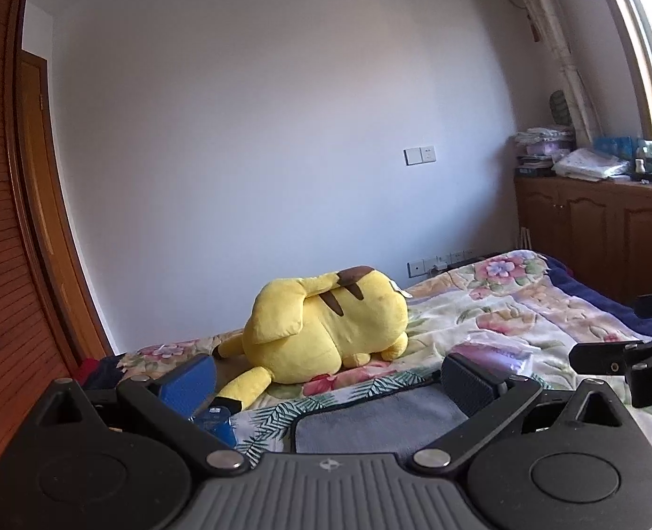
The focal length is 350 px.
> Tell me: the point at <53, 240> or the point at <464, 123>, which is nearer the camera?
point at <53, 240>
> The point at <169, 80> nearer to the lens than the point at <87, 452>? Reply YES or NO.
NO.
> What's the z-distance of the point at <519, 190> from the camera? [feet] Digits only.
6.0
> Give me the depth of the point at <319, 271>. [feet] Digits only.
6.1
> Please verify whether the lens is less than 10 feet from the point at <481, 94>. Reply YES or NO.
YES.
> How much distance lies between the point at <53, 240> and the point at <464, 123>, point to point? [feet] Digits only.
7.6
